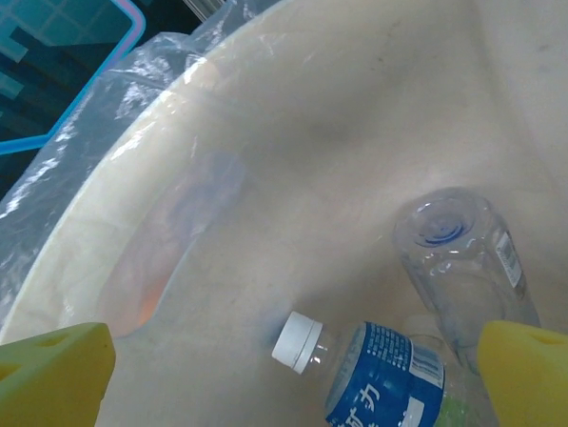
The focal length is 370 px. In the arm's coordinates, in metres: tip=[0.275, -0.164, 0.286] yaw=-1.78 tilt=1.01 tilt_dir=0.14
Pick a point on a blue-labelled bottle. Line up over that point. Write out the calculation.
Blue-labelled bottle: at (387, 381)
Where the gripper would land: (415, 364)
Offset right in the picture ≈ -0.013 m
Offset up in the picture ≈ -0.009 m
Picture right, in the arm's axes = (cos(yaw), sin(yaw)) = (cos(-1.78), sin(-1.78)) = (-0.208, -0.978)
Picture up, in the arm's axes = (-sin(yaw), cos(yaw)) = (0.978, -0.208)
Move = offset right × picture right + offset up × picture up = -0.013 × (-0.208, -0.978) + (-0.009) × (0.978, -0.208) = (-0.006, 0.015) m
Target = tip + move = (0.275, -0.164) + (-0.006, 0.015) = (0.269, -0.149) m
Distance to move = √((-0.006)² + 0.015²) = 0.016 m
Lined up before the move (within 0.02 m)? 0.016 < 0.02, so yes
